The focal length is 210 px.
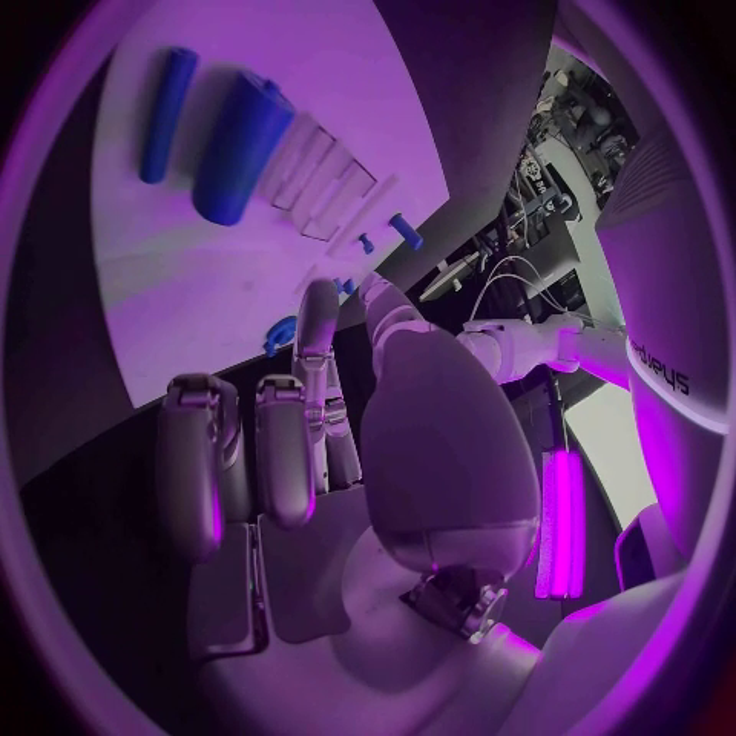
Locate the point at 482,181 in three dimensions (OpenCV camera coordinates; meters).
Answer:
(0.223, -0.277, 0.286)

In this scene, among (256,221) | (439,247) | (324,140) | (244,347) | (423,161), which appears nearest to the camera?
(324,140)

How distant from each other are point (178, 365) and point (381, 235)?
0.995 feet

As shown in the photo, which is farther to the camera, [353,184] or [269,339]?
[269,339]

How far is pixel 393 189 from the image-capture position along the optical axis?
0.19 metres

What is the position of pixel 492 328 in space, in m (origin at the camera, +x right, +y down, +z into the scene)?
(0.263, -0.063, 0.366)

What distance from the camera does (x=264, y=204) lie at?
0.410ft

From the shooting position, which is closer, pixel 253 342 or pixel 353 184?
pixel 353 184

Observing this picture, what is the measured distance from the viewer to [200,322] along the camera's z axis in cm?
17.6

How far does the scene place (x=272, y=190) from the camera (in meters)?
0.12

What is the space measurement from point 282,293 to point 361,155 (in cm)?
16.6

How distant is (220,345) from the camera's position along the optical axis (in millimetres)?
241

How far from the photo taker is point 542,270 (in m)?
1.03

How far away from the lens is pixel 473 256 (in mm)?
1384

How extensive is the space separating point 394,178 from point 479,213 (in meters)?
0.41

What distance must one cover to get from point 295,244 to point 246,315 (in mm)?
101

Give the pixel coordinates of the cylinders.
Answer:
(241, 144)

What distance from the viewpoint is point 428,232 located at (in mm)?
372
